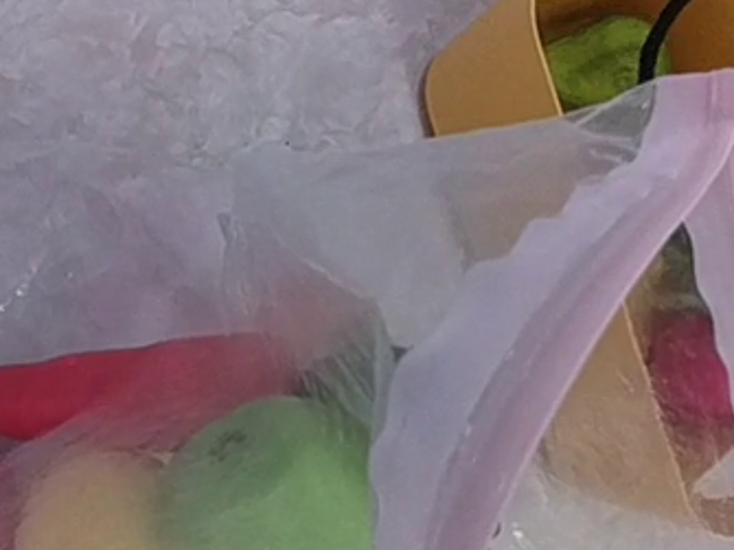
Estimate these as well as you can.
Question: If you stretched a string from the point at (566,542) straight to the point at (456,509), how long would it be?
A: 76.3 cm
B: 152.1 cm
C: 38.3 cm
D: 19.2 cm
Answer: C: 38.3 cm

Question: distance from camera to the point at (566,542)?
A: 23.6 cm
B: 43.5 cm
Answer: B: 43.5 cm

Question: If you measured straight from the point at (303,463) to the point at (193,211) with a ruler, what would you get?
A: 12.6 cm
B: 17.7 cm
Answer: B: 17.7 cm

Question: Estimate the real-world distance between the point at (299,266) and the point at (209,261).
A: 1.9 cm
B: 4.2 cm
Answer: B: 4.2 cm

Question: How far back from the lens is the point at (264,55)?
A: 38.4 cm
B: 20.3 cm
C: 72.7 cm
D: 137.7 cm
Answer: A: 38.4 cm

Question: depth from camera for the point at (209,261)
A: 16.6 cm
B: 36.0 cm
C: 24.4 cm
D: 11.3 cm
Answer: B: 36.0 cm

